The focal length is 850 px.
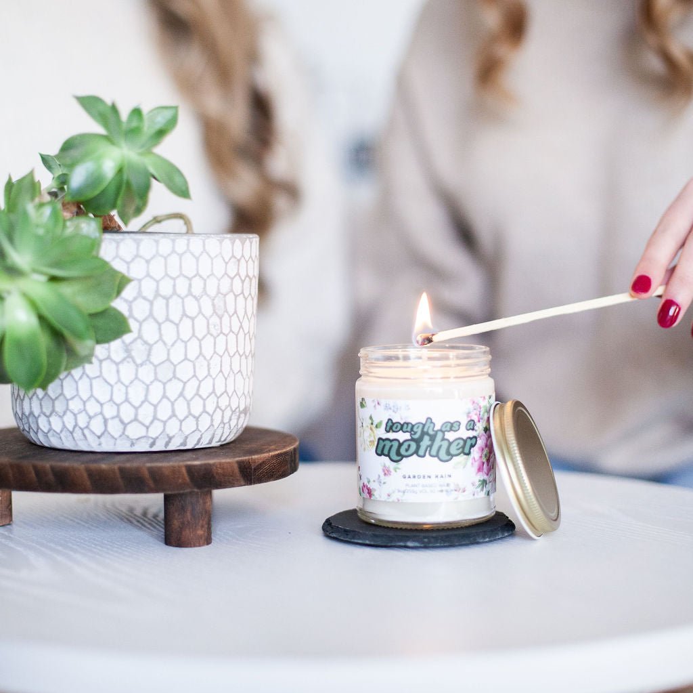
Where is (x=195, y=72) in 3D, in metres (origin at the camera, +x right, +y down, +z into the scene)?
(-0.25, -0.45, 1.39)

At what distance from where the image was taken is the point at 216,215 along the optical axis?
138 centimetres

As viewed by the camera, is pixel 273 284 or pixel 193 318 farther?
pixel 273 284

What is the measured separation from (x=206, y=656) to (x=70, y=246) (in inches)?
9.1

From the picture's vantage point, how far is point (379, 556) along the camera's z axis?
53cm

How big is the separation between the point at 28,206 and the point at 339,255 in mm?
1124

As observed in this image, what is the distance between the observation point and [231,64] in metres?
1.42

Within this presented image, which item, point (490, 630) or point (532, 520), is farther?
point (532, 520)

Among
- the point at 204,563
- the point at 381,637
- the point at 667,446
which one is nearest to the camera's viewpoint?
the point at 381,637

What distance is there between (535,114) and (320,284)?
0.48 metres

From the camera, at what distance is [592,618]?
0.41 meters

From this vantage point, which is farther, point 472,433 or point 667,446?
point 667,446

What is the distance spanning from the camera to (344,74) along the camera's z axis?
5.21ft

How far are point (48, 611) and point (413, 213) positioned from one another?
1.09 m

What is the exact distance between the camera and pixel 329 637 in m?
0.39

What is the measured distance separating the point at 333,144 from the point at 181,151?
13.4 inches

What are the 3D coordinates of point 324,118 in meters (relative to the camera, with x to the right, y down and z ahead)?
(-0.04, -0.42, 1.58)

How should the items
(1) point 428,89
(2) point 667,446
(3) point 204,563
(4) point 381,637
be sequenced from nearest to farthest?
(4) point 381,637
(3) point 204,563
(2) point 667,446
(1) point 428,89

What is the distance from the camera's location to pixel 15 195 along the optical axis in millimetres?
494

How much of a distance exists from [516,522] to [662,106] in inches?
31.6

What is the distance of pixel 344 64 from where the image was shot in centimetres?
158

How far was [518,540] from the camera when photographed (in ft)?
1.85

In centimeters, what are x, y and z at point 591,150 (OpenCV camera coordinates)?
(36, -29, 125)
